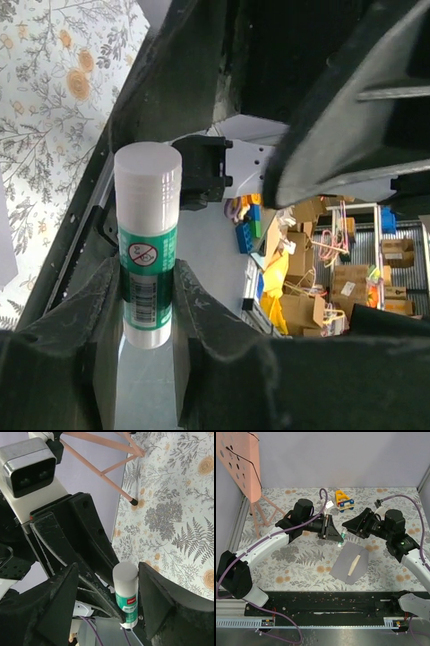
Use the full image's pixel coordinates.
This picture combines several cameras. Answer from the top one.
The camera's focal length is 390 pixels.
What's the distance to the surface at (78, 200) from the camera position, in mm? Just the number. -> 456
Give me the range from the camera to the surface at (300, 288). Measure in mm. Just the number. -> 3544
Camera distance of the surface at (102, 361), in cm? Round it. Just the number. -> 9
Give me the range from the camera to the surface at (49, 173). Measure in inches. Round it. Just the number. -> 16
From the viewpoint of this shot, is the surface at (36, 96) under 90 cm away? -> Yes
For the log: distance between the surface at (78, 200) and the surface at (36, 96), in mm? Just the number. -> 130
